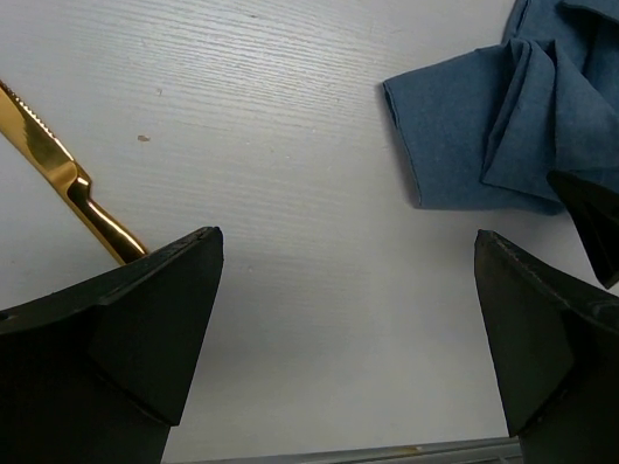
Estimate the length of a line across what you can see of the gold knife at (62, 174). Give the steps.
True size ≈ 1.9 cm
Endpoints: (51, 185), (76, 162)
Size in pixels = √((76 − 51)² + (185 − 162)²) = 34 px
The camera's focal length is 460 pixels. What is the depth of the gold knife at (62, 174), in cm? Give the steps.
Depth = focal length × true size / size in pixels = 460 × 1.9 / 34 = 25.7 cm
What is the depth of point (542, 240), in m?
0.39
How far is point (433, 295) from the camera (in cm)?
35.3
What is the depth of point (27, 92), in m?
0.25
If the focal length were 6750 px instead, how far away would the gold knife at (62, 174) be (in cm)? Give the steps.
Depth = focal length × true size / size in pixels = 6750 × 1.9 / 34 = 377.2 cm
